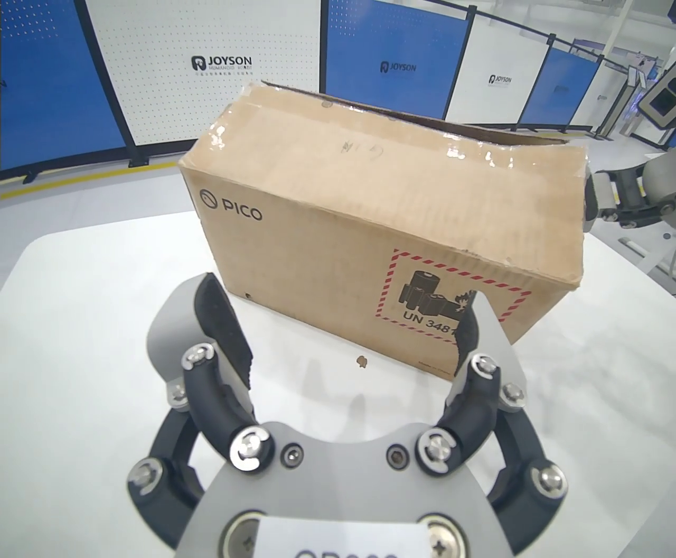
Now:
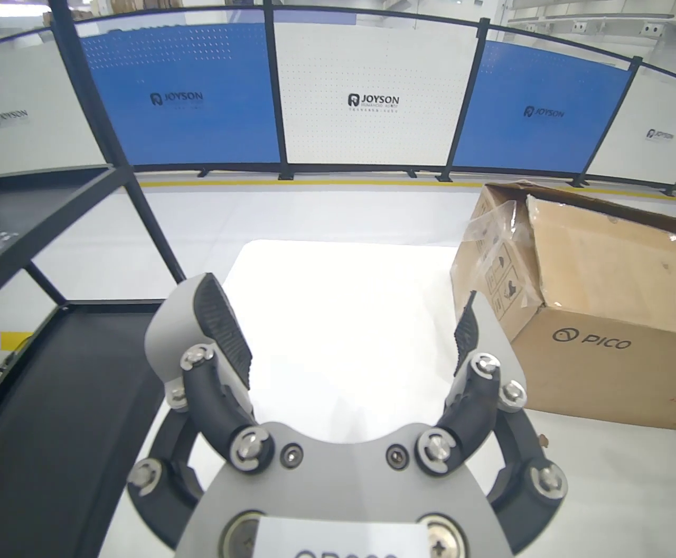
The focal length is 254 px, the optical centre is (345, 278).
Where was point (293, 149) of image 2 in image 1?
[139, 128]
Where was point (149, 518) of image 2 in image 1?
on the gripper
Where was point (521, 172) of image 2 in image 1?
hidden
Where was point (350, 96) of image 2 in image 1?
[194, 59]
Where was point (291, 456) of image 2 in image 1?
on the gripper
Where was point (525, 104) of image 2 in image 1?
[380, 60]
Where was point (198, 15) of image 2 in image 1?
out of view
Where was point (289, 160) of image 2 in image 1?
[137, 142]
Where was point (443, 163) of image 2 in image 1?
hidden
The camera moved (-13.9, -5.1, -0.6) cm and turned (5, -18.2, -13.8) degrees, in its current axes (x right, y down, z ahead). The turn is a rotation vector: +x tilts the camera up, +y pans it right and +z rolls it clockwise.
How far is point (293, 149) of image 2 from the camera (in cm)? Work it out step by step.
Match in image 1: (139, 128)
Lens distortion: too large to triangulate
Depth by eye: about 215.0 cm
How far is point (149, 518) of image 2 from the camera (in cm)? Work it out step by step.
Match in image 1: it moves with the camera, so can't triangulate
Depth by eye: about 5.2 cm
